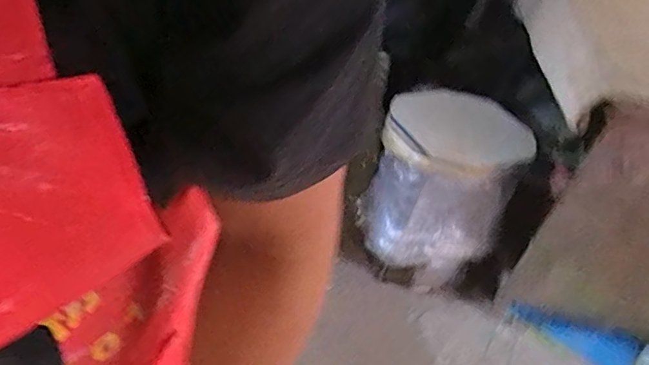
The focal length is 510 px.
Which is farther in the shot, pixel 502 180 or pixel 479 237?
pixel 479 237

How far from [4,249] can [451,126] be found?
1.32 meters

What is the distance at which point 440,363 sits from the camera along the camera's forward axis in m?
1.52

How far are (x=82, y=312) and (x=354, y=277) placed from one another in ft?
4.48

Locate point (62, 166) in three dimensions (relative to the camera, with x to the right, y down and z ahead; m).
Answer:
(-0.092, -0.006, 0.180)

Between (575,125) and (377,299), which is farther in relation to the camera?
(377,299)

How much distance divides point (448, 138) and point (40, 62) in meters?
1.31

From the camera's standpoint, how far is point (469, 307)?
5.457 feet

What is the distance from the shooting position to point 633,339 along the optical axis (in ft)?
5.31

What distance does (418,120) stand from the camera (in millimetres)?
1438

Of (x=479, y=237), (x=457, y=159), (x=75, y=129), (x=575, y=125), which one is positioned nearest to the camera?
(x=75, y=129)

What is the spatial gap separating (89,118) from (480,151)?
50.41 inches

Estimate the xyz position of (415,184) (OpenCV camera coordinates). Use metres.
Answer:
(0.269, 0.007, 1.508)

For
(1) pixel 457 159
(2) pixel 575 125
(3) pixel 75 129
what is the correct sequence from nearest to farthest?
(3) pixel 75 129
(2) pixel 575 125
(1) pixel 457 159

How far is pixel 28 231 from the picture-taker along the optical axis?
0.630ft

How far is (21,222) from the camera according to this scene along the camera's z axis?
188 millimetres

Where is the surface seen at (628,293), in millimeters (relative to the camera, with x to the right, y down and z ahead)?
(941, 342, 1583)

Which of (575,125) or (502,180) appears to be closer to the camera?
(575,125)

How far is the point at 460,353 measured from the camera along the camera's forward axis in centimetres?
153.5

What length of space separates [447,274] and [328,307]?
0.39 metres

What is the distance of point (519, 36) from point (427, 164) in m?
0.64

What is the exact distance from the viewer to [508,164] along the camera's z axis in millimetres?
1342

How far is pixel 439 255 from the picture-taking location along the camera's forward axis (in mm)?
1592
